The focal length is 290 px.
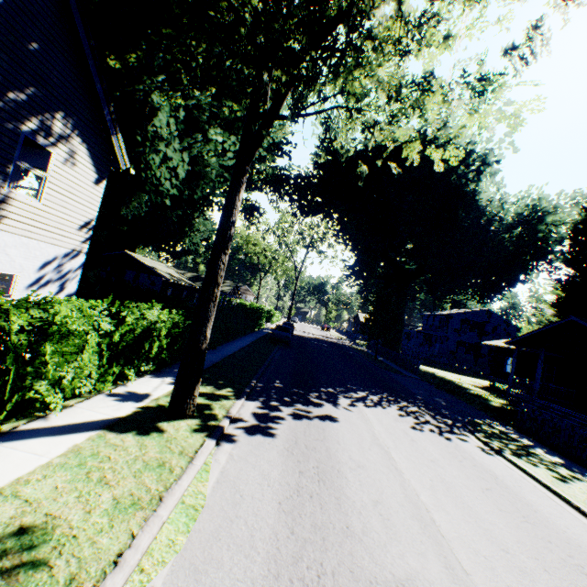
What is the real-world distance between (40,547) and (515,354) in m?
28.1

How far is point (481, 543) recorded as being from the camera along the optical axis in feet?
16.5

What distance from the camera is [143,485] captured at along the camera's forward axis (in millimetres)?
4430

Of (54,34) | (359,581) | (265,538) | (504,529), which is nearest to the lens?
(359,581)

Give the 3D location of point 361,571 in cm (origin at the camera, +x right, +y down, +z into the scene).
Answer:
(91, 369, 389)

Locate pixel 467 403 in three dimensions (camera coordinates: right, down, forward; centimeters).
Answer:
(1088, 686, 1838)

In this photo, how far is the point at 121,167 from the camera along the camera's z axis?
1035 centimetres

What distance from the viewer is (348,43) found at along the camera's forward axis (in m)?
10.1

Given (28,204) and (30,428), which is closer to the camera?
(30,428)

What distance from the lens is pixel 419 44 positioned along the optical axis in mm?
6195

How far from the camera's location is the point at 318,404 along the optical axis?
35.7 ft

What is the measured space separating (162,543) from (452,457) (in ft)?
27.3

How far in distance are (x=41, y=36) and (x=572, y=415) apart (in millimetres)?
27872

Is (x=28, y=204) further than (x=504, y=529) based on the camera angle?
Yes

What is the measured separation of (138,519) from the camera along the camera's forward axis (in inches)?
149

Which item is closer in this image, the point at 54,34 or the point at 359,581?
the point at 359,581

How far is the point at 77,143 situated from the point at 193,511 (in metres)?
10.3

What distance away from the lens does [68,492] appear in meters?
3.97

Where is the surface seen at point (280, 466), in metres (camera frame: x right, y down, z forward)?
(-0.27, 3.57, 6.05)

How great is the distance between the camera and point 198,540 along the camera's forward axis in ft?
12.5

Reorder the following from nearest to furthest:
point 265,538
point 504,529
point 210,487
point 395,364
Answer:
1. point 265,538
2. point 210,487
3. point 504,529
4. point 395,364

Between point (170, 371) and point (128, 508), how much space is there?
23.0 ft

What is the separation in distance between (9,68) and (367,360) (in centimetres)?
2924
